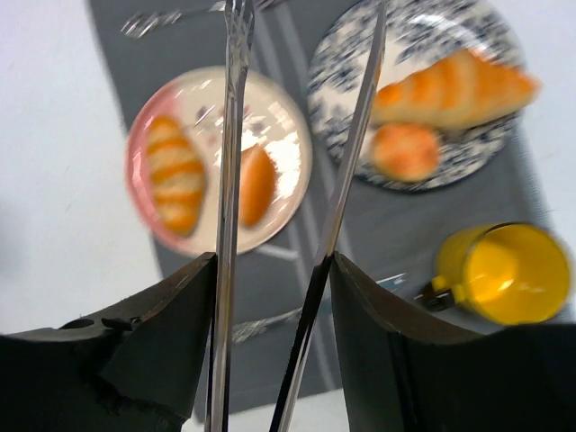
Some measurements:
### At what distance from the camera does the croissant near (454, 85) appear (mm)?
Roughly 314 millimeters from the viewpoint.

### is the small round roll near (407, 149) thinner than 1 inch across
no

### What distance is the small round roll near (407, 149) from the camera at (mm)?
Roughly 337 millimeters from the viewpoint.

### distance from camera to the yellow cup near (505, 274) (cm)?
Maybe 36.6 centimeters.

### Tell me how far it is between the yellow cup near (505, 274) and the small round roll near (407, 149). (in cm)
It comes to 17.1 centimeters.

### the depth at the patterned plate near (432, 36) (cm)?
Roughly 37.7 centimeters.

